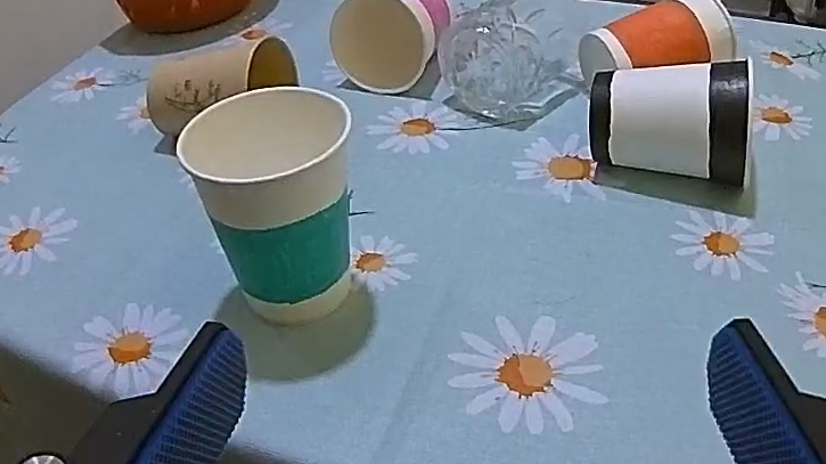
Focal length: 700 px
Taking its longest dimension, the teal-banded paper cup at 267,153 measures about 0.105m.
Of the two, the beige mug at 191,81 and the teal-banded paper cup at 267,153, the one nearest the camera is the teal-banded paper cup.
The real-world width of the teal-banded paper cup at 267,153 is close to 0.060m.
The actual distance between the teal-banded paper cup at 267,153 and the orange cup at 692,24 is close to 0.287m.
